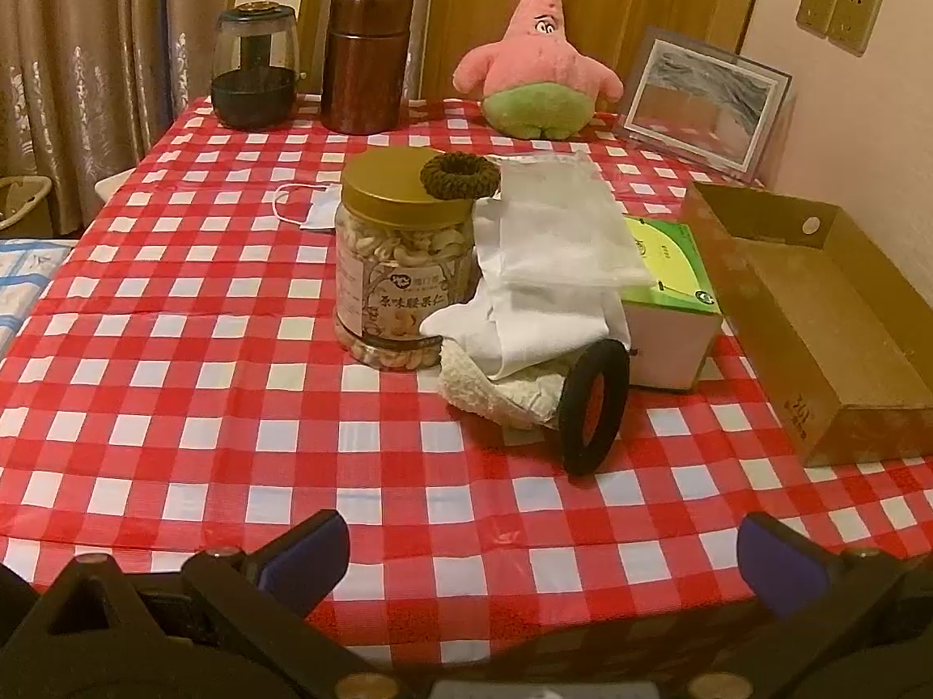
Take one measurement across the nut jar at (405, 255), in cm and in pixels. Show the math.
Physical span ≈ 15.9 cm
Opposite edges: (405, 146), (405, 369)
Span in the image = 369 - 146 = 223 px
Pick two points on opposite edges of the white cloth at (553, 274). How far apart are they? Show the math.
Physical span ≈ 10.2 cm
Opposite edges: (475, 240), (621, 305)
Span in the image = √((621 - 475)² + (305 - 240)²) = 160 px
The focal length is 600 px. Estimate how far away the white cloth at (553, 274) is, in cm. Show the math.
Depth = focal length × physical span / span in the image = 600 × 10.2 / 160 = 38.2 cm
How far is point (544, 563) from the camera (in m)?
0.329
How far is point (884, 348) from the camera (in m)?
0.554
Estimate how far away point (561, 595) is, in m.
0.316
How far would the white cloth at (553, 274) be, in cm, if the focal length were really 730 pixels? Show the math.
Depth = focal length × physical span / span in the image = 730 × 10.2 / 160 = 46.5 cm
